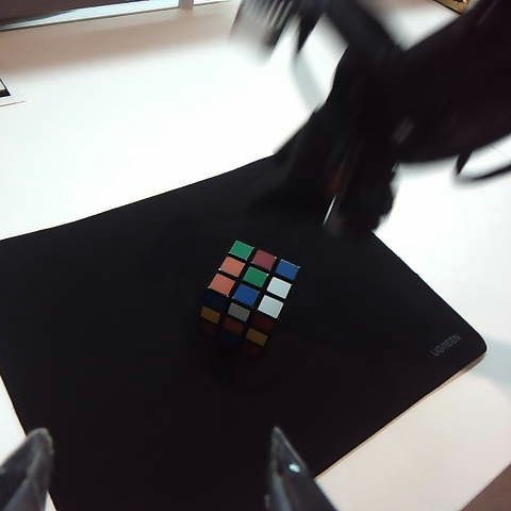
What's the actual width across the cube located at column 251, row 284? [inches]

Close to 2.2 inches.

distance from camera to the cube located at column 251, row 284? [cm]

Depth: 35.6 centimetres.

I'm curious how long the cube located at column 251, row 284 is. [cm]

Roughly 8.2 centimetres.

